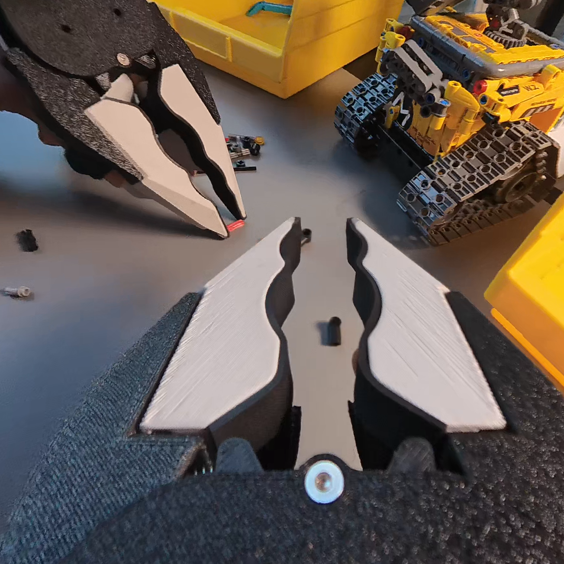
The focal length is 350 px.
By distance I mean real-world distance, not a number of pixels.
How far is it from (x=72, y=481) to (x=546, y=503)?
0.073m

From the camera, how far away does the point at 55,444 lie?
6.9 cm

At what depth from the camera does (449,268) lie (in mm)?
237

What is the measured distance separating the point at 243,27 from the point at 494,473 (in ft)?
1.820

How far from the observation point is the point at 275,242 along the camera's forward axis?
0.117m

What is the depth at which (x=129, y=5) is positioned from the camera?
7.41 inches

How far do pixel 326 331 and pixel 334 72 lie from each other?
348 millimetres

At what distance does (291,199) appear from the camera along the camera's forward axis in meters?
0.273

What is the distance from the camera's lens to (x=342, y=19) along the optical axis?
1.120 feet

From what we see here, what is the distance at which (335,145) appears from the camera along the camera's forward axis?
317 mm

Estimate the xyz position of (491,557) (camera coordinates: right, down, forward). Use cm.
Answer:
(2.7, 3.5, 4.4)

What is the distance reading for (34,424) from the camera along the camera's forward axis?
18.2cm

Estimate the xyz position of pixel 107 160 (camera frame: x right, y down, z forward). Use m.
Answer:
(-0.088, -0.065, 0.191)

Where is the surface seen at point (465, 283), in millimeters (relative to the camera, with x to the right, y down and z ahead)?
(131, 0, 230)

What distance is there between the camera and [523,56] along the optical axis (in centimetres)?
18.7

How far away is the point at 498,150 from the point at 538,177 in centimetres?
7.3
